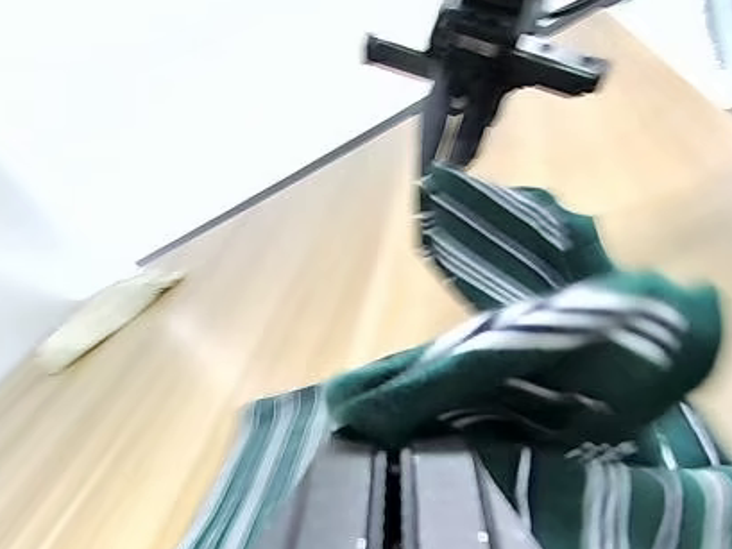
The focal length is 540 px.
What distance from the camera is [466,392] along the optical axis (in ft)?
0.264

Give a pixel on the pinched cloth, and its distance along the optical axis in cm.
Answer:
(521,365), 8.2 cm

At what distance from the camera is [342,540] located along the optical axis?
5.8 cm

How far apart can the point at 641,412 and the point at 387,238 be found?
43.6cm

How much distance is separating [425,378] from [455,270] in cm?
7.5

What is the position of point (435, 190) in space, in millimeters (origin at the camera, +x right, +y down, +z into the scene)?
(19, -22, 152)

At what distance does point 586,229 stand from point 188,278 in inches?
26.62

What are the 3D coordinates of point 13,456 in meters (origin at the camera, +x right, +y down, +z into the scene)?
(-0.362, 0.188, 0.547)

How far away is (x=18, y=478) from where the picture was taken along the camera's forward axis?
19.48 inches

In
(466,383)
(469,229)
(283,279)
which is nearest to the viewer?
(466,383)

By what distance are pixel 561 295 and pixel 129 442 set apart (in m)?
0.450

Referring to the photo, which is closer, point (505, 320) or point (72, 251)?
point (505, 320)

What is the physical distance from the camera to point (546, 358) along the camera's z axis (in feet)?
0.270

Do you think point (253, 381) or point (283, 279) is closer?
point (253, 381)

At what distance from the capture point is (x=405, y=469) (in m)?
0.069

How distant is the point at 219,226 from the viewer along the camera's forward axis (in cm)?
89.6

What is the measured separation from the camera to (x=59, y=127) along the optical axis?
3.076 ft

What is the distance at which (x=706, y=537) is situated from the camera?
16.6 centimetres
